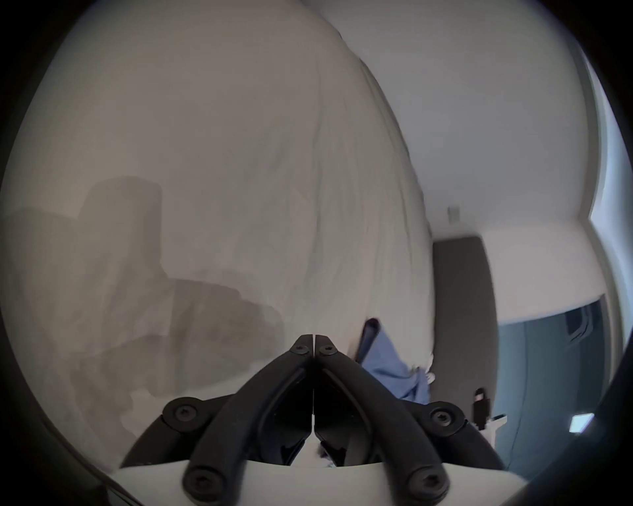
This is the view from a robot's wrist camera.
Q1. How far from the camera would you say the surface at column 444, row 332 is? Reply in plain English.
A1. The range from the camera to the surface at column 444, row 332 is 1041 mm.

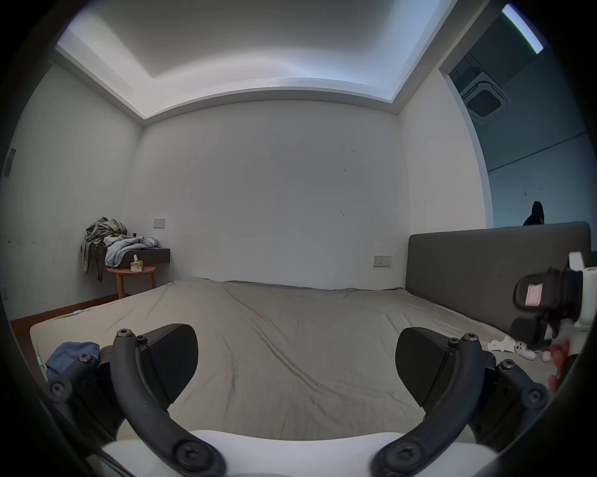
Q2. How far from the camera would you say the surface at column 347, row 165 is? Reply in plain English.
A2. The range from the camera to the surface at column 347, row 165 is 1475 mm.

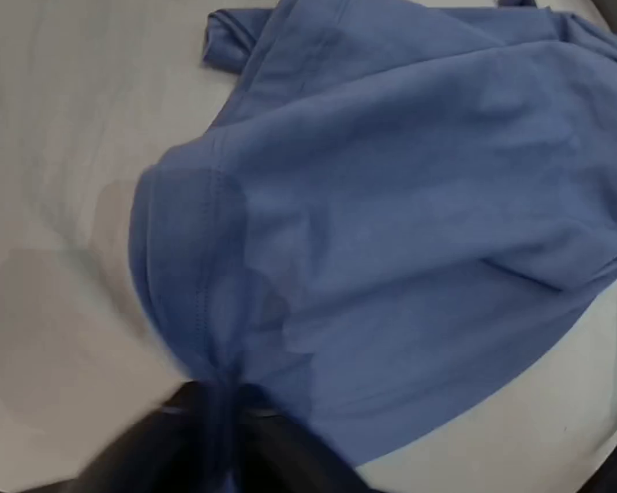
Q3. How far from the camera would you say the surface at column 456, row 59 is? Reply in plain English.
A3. The range from the camera to the surface at column 456, row 59 is 127 mm.

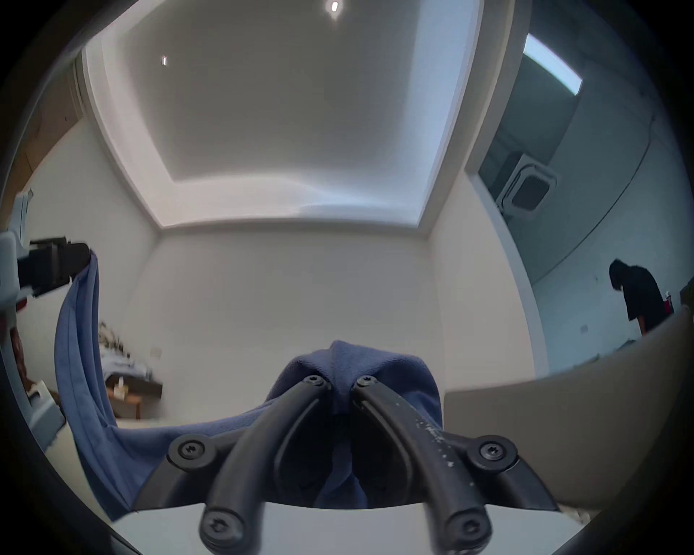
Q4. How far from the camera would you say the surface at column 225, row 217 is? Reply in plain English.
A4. The range from the camera to the surface at column 225, row 217 is 1861 mm.

